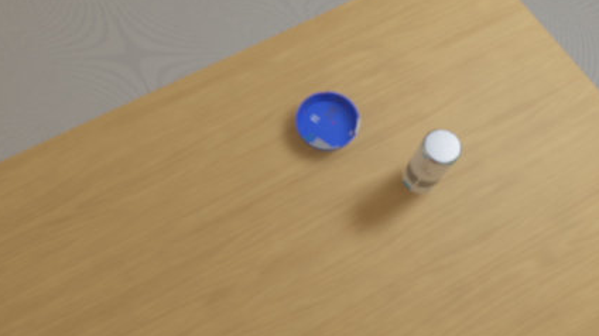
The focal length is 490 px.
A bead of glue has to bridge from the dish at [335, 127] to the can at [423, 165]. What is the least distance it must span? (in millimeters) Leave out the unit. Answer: 92
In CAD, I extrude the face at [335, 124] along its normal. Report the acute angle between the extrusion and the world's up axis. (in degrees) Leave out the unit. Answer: 0
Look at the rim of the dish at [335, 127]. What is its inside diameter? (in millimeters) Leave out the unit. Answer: 98
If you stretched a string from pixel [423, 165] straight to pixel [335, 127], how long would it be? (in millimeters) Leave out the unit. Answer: 179
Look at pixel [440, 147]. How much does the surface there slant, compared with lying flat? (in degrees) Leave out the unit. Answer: 0
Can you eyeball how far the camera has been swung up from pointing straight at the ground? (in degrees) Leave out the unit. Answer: 20
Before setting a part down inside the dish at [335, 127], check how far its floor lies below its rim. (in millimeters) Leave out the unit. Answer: 21
